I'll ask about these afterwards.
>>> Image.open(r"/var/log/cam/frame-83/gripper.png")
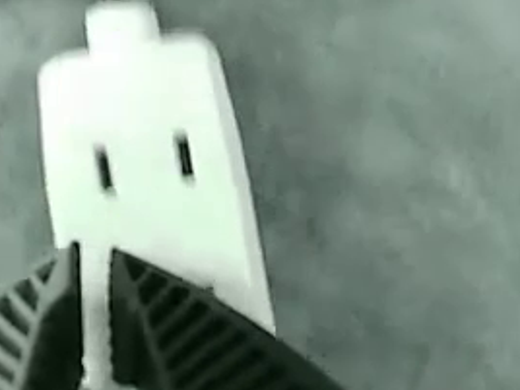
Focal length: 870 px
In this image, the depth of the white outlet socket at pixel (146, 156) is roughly 13 centimeters.
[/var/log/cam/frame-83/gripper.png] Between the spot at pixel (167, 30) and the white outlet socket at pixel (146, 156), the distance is 3 centimeters.
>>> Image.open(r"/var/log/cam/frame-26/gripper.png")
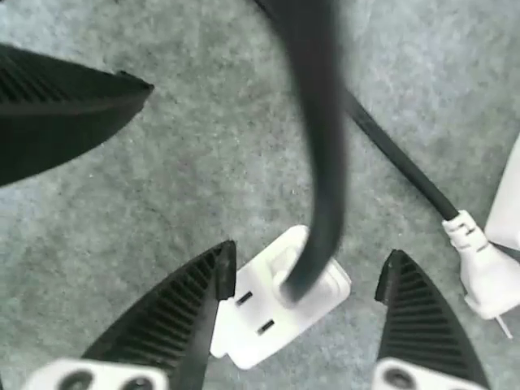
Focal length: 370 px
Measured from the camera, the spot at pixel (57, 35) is 13 centimeters away.
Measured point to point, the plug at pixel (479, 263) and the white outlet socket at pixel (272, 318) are 8 centimeters apart.
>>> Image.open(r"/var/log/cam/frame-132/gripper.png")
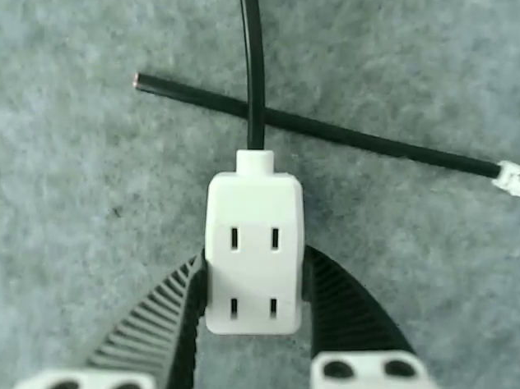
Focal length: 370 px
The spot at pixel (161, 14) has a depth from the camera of 12 centimeters.
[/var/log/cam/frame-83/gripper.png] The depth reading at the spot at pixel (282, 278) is 15 centimeters.
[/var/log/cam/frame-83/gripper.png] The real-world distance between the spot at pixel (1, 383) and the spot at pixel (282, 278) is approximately 7 centimeters.
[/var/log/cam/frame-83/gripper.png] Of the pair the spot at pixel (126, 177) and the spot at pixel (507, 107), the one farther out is the spot at pixel (507, 107).
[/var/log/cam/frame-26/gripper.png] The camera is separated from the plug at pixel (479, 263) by 13 centimeters.
